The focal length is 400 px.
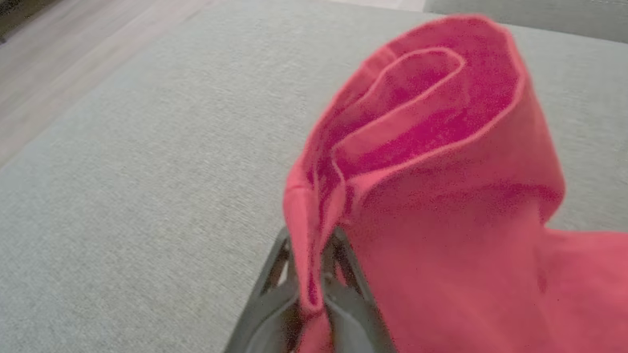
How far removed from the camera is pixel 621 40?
0.402m

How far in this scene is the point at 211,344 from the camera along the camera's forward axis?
21.5 cm

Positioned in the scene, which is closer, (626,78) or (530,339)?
(530,339)

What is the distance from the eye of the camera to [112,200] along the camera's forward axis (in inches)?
12.21

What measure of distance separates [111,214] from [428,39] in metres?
0.268

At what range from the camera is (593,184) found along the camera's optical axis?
221mm

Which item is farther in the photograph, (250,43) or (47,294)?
(250,43)

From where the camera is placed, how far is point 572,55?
1.005 feet

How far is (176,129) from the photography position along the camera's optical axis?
1.137 feet

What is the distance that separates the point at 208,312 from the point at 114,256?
9.5 centimetres

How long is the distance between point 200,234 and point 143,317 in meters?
0.062

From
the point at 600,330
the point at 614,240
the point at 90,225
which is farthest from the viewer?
the point at 90,225

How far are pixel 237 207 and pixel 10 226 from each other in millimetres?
219

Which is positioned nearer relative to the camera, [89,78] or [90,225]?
[90,225]

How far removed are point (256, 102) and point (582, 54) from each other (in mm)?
259

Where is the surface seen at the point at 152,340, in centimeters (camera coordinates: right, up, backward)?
(-9.6, -9.8, -22.7)

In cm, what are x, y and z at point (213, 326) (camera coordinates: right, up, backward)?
(-5.7, -8.6, -22.1)

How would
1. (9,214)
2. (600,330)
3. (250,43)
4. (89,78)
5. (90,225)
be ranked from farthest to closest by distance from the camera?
(89,78), (250,43), (9,214), (90,225), (600,330)

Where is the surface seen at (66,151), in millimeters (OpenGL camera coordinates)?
(-239, 24, -377)

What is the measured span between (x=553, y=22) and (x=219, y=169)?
15.31 inches

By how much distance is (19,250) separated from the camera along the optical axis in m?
0.307

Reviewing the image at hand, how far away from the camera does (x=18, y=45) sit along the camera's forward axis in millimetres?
1511

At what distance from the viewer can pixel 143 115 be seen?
1.239 ft
